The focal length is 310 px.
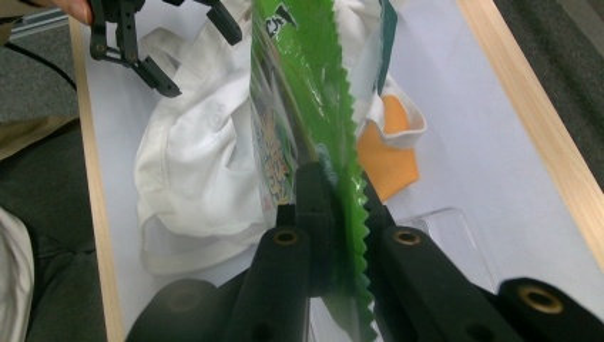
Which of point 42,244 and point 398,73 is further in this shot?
point 42,244

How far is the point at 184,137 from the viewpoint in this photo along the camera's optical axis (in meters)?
0.29

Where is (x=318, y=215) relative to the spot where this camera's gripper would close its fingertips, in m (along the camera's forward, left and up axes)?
(-0.035, 0.005, -0.005)

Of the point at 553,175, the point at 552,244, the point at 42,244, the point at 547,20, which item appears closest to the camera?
the point at 552,244

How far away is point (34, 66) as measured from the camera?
3.716 feet

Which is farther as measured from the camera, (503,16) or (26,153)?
(503,16)

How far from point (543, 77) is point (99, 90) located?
4.634 feet

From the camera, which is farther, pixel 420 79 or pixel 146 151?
pixel 420 79

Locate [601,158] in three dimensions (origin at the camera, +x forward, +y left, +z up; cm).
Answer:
(107.0, -104.3, 4.0)

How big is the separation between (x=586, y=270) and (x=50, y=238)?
685 mm

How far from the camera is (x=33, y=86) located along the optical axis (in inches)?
43.89

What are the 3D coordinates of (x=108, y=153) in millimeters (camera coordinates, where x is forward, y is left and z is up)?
(363, 227, 20)

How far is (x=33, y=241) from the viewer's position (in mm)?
434

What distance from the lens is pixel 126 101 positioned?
1.248 feet

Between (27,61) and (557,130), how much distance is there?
1.57 meters

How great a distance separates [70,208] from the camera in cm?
46.1

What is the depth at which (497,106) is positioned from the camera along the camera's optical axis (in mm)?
385

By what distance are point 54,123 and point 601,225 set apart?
797 millimetres

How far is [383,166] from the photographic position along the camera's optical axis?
31.6 centimetres

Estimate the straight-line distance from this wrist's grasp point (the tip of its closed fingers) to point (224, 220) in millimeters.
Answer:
213

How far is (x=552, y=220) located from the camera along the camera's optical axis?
34.7 cm

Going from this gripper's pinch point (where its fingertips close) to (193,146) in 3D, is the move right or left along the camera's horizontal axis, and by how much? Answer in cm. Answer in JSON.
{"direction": "left", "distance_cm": 11.1}

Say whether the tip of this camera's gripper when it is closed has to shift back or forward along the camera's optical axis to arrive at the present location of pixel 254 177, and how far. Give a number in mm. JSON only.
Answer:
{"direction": "forward", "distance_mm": 197}

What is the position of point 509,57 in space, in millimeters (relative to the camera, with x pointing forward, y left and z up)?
(427, -289, 157)

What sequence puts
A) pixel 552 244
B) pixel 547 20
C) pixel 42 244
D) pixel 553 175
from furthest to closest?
pixel 547 20 → pixel 42 244 → pixel 553 175 → pixel 552 244

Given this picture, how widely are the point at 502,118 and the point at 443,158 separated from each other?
9.6 centimetres

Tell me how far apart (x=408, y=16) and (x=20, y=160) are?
60.7cm
